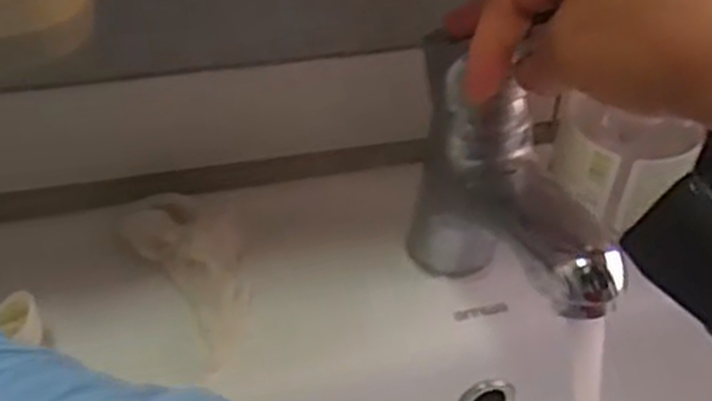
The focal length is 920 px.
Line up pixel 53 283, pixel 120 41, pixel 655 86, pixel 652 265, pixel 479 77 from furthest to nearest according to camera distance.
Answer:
pixel 53 283 > pixel 120 41 > pixel 479 77 > pixel 655 86 > pixel 652 265

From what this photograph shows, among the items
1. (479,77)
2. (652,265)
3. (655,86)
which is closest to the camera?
(652,265)

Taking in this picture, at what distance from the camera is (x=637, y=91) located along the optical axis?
0.935ft

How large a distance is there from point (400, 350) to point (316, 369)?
4.4cm

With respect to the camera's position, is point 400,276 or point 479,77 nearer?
point 479,77

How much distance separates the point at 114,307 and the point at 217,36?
145 millimetres

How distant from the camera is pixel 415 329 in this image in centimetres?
45.5

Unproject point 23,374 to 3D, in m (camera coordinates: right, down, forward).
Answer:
(-0.067, 0.035, 0.184)

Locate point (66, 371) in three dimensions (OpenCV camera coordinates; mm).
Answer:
(-61, 36, 193)

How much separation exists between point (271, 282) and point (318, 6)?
0.448 ft

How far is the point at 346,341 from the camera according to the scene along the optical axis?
0.447 meters

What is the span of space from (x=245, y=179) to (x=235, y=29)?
9.5cm

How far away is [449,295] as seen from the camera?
0.458 metres

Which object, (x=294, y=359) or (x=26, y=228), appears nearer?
(x=294, y=359)

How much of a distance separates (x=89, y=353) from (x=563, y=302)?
220mm

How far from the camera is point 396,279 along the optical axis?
45.8 cm

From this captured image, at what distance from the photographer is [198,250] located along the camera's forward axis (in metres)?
0.442

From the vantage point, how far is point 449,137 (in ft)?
1.317

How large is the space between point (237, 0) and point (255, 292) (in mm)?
139

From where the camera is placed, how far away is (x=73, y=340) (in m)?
0.431

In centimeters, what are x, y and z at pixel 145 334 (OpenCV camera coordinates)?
(-10.1, 6.5, 43.9)

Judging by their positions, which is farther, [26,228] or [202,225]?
[26,228]

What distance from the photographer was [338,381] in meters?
0.444
